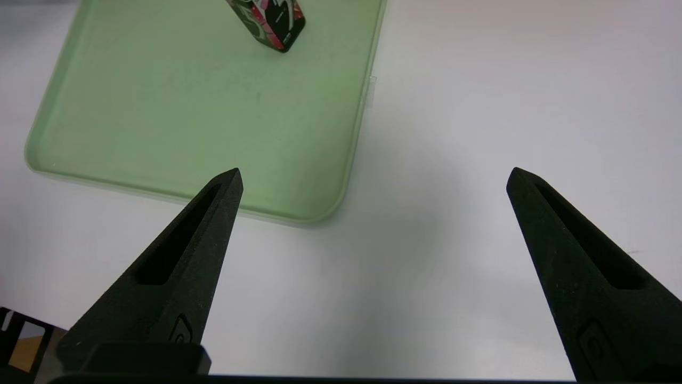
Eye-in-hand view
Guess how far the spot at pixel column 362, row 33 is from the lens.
32 cm
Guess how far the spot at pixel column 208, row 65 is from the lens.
36 cm
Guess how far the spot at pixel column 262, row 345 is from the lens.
28 cm
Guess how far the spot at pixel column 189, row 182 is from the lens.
33 cm
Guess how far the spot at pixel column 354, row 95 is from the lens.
30 cm
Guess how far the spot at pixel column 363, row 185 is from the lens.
29 cm
